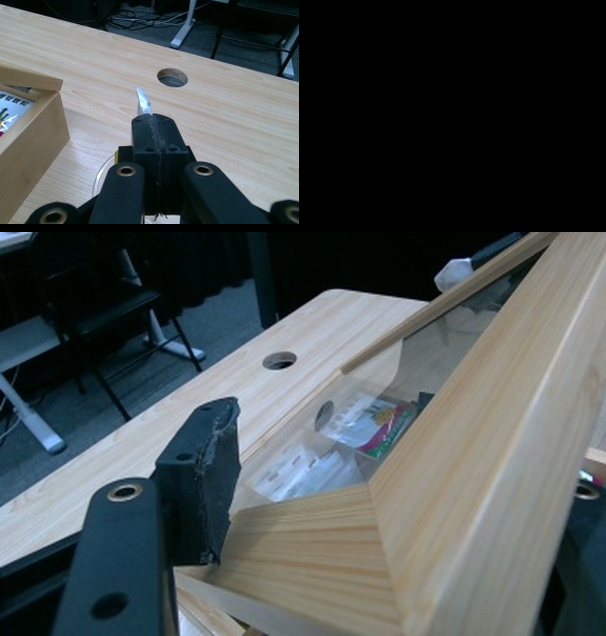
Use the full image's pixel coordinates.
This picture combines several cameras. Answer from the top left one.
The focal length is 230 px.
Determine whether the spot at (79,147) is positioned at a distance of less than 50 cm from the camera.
Yes
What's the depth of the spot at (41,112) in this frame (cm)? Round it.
20 cm
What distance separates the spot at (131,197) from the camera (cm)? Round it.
6 cm
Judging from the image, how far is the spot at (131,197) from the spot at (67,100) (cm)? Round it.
28 cm
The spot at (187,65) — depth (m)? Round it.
0.40 m
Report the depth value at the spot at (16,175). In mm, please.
186 mm
